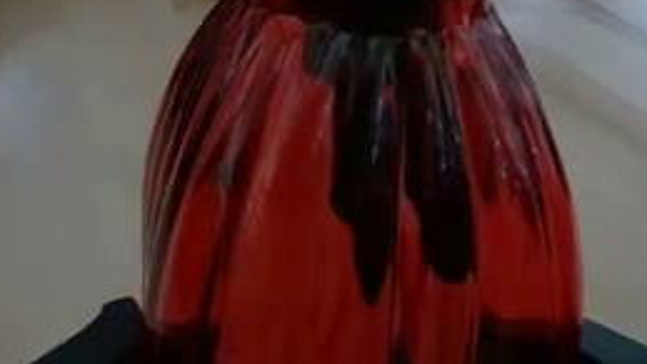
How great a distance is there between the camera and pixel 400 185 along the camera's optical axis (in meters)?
0.080

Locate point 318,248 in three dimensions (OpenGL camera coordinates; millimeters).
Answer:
(-1, -7, -81)

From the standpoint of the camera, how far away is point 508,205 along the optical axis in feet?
0.275

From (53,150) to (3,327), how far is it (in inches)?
2.94

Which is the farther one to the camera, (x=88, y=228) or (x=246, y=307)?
(x=88, y=228)

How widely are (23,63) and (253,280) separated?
0.710 ft

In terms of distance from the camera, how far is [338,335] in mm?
81

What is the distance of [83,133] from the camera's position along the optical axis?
23.0 centimetres

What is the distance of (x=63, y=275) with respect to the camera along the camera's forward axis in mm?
173

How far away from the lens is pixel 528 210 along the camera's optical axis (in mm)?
85

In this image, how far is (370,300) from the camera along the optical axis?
8.1cm

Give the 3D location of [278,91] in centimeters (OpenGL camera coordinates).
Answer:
(-0.5, 0.9, -8.2)

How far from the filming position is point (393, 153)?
80mm

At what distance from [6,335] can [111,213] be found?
4.7 cm

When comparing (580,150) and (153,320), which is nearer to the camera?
(153,320)

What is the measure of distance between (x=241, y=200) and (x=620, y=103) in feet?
0.736

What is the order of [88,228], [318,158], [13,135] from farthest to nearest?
1. [13,135]
2. [88,228]
3. [318,158]
